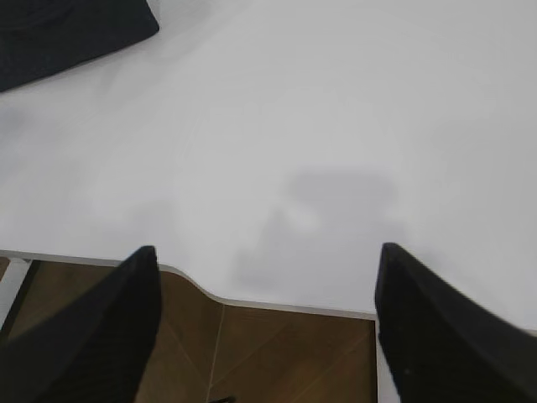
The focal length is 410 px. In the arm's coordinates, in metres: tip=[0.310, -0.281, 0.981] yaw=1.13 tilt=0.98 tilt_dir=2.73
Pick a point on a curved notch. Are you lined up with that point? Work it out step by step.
Curved notch: pixel (197, 285)
Going straight down, the gripper lands at: (275, 376)
Error right in the picture ≈ -0.066 m
Error up in the picture ≈ 0.074 m
Picture right, in the arm's axes = (cos(yaw), sin(yaw)) = (cos(1.13), sin(1.13)) = (0.427, 0.904)
Picture up, in the arm's axes = (-sin(yaw), cos(yaw)) = (-0.904, 0.427)
Move = error right × picture right + error up × picture up = -0.066 × (0.427, 0.904) + 0.074 × (-0.904, 0.427) = (-0.095, -0.028) m
Target = tip + move = (0.310, -0.281) + (-0.095, -0.028) = (0.215, -0.309) m
Distance to move = √((-0.095)² + (-0.028)²) = 0.099 m
Lined up (within 0.02 m)? 0.099 ≥ 0.02, so no
